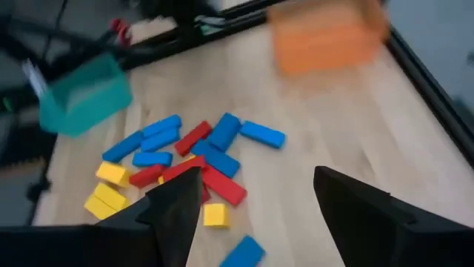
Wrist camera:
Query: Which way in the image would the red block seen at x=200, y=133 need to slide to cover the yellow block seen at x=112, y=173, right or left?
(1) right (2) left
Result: (2) left
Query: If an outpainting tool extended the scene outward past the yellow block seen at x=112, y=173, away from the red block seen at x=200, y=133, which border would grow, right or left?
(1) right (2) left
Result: (2) left
